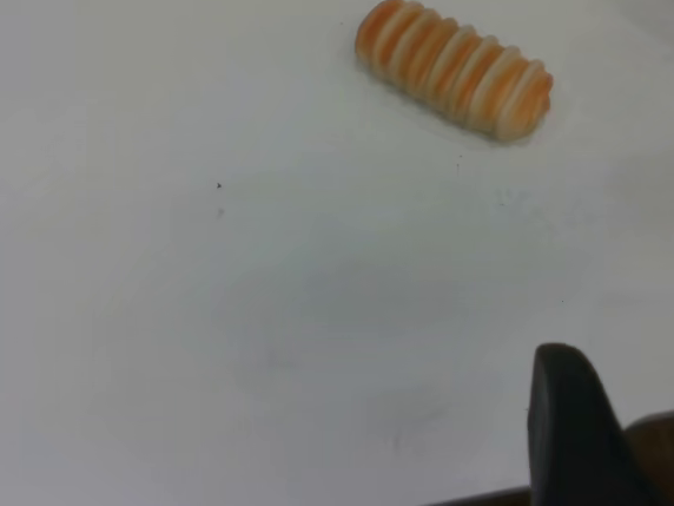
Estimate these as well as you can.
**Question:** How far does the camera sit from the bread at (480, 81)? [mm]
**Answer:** I'd estimate 480 millimetres.

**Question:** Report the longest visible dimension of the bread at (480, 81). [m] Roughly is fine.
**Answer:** 0.15 metres, roughly.

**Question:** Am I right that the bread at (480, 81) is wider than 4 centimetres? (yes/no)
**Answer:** Yes

